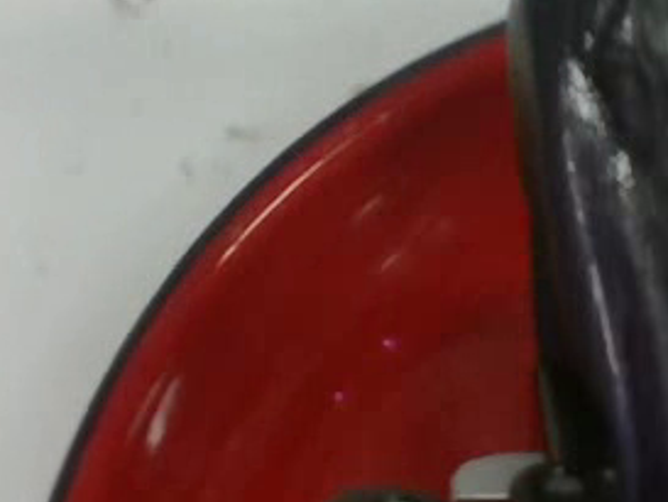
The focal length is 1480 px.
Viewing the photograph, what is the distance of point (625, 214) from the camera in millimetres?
157

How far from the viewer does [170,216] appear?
0.313 metres

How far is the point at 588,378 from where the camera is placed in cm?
15.6

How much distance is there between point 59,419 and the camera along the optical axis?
0.999ft

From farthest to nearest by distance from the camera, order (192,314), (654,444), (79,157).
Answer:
(79,157) > (192,314) > (654,444)

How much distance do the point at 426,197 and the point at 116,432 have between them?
7.2cm

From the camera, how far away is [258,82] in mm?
318

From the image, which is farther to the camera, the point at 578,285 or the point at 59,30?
the point at 59,30

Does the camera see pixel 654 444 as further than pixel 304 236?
No

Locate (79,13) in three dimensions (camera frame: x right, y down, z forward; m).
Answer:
(-0.057, -0.053, 0.333)

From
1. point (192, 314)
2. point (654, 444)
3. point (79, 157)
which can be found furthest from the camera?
point (79, 157)

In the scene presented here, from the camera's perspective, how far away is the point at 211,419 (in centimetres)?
28.3

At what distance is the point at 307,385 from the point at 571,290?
0.134m

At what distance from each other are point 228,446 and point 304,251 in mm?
40

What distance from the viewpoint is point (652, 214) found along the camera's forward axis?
0.157 meters

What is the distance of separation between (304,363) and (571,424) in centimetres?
13.2

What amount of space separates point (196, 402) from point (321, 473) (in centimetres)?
2.7

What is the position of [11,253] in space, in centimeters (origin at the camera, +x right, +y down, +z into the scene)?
(-6.8, 0.0, 31.9)

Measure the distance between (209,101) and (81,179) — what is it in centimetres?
3.2

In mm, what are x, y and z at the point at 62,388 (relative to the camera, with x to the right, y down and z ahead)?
(-55, 28, 307)

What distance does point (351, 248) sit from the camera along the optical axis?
0.935 ft

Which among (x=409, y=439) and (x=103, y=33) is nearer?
(x=409, y=439)

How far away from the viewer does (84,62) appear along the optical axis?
0.329m
